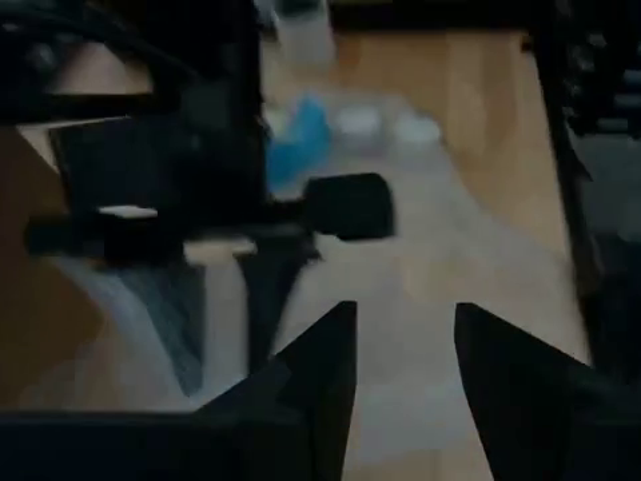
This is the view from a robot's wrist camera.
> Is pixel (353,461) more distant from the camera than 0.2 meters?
Yes.
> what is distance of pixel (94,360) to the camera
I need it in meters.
I'd say 0.424 meters.
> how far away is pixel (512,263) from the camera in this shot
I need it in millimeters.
Approximately 412 millimeters.
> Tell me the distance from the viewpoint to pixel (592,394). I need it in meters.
Maybe 0.057 meters.
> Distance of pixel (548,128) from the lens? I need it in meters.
It's about 0.515 meters away.
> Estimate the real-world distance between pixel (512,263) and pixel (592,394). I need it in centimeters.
I get 38.6 centimeters.
